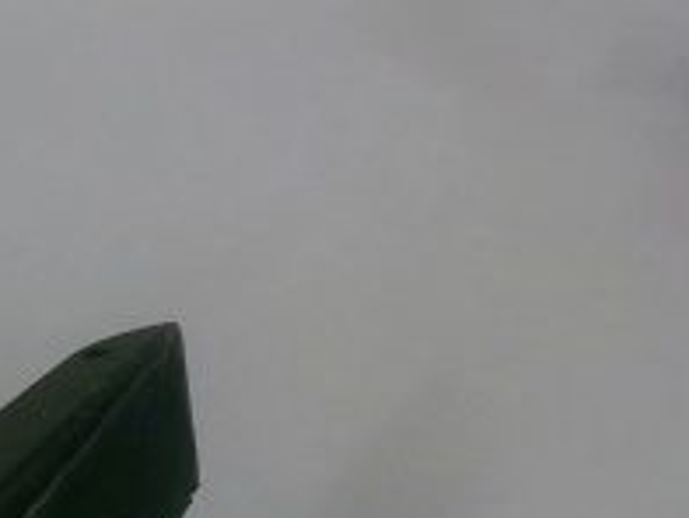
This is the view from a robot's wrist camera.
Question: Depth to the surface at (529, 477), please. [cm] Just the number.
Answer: 19.8

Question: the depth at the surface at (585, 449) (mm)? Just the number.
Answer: 207

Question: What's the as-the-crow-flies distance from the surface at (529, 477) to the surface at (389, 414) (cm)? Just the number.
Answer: 4.2

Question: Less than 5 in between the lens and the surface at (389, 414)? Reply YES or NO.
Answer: NO.

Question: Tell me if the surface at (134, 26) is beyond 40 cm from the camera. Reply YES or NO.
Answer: NO.

